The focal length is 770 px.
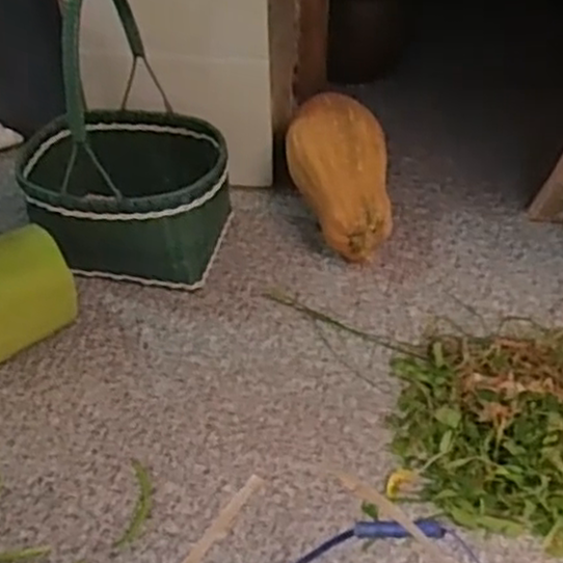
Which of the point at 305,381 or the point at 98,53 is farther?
the point at 98,53

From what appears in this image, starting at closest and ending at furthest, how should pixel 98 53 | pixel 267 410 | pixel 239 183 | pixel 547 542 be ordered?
pixel 547 542 < pixel 267 410 < pixel 98 53 < pixel 239 183

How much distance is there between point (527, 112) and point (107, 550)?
107.8 centimetres

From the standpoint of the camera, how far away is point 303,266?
48.37 inches

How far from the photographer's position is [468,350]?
1.079 metres

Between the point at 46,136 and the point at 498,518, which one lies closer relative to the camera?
the point at 498,518

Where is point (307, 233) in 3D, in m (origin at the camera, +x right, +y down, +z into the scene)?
(0.044, -0.080, 1.279)

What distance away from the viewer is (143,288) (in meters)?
1.205

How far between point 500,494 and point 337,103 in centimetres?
67.7

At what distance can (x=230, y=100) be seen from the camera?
126.6cm

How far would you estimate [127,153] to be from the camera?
128.8 centimetres

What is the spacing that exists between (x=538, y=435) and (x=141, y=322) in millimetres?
583

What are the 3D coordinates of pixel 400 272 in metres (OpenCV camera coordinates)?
(0.186, -0.013, 1.212)

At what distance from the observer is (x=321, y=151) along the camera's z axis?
3.958 ft

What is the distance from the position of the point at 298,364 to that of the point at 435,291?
0.255 metres

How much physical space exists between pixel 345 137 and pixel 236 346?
1.231 feet

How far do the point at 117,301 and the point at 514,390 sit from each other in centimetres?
59.7

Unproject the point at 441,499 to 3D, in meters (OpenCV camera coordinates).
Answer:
(0.193, 0.263, 0.920)

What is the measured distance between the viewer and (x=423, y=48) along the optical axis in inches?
60.34

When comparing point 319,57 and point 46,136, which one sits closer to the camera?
point 46,136

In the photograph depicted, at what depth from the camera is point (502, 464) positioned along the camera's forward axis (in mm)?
925

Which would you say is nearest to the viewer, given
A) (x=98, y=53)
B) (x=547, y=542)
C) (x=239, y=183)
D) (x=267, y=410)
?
(x=547, y=542)

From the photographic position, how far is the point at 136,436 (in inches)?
39.68
